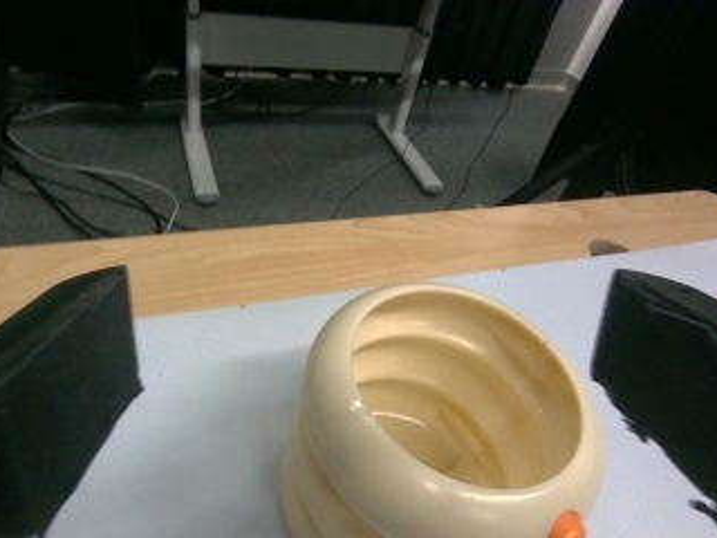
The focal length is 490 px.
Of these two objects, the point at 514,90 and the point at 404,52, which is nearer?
the point at 404,52

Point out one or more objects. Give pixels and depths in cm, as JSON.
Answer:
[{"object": "cup", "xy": [449, 413], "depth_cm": 23.3}]

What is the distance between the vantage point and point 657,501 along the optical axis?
0.262 metres

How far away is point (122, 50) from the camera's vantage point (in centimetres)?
135.9

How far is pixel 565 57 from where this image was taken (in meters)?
2.653

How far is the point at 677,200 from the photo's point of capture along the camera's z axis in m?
0.582

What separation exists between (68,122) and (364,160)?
100.4 centimetres

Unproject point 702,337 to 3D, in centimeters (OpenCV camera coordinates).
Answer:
(5.1, 1.0, 7.7)

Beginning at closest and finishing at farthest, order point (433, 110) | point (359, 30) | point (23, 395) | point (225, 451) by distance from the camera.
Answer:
1. point (23, 395)
2. point (225, 451)
3. point (359, 30)
4. point (433, 110)

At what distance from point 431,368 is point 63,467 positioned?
0.175 m

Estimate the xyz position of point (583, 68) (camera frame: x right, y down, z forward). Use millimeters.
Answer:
(1204, -1080, 2717)

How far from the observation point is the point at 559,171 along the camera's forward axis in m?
1.504

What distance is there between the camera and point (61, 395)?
0.216 feet

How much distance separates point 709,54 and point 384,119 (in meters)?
1.085

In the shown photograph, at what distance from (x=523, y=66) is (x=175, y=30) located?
1.675m

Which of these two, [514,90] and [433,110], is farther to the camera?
[514,90]

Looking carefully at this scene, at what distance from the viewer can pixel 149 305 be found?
0.301m

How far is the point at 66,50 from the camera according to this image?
1426mm
